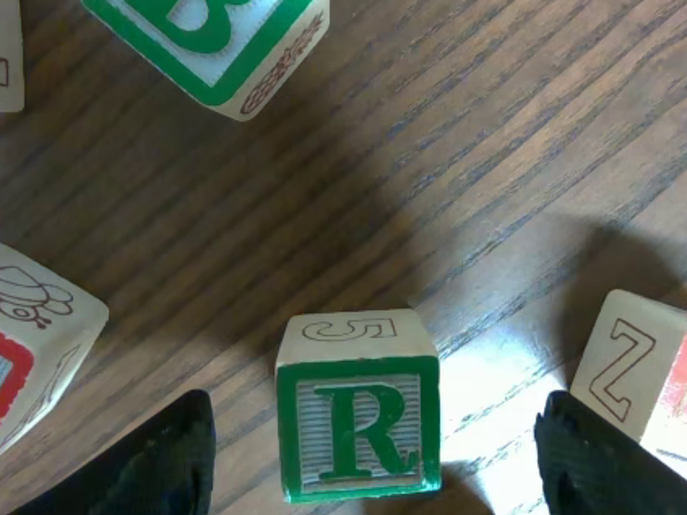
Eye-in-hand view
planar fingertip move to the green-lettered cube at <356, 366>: 0.00 m left, 0.01 m up
